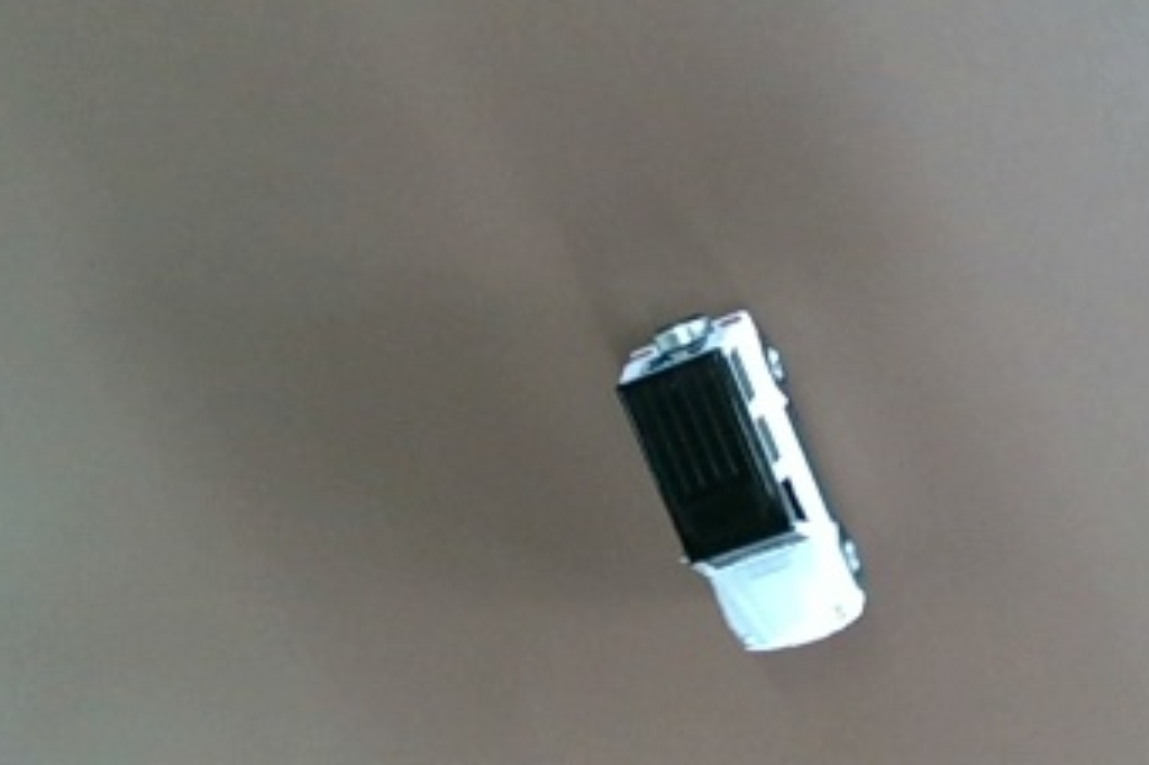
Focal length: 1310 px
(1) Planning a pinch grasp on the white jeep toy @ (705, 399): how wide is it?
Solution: roughly 4.9cm
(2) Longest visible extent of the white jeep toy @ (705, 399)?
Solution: 12.2cm or so.
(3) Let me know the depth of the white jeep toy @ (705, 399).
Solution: I'd estimate 42.8cm.
